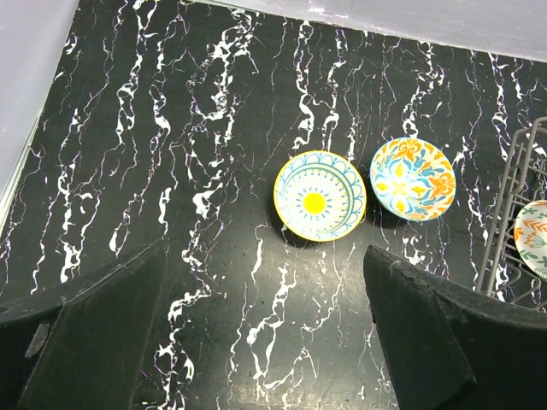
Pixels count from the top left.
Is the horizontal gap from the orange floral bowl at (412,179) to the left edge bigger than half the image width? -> yes
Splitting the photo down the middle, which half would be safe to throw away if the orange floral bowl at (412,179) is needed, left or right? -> left
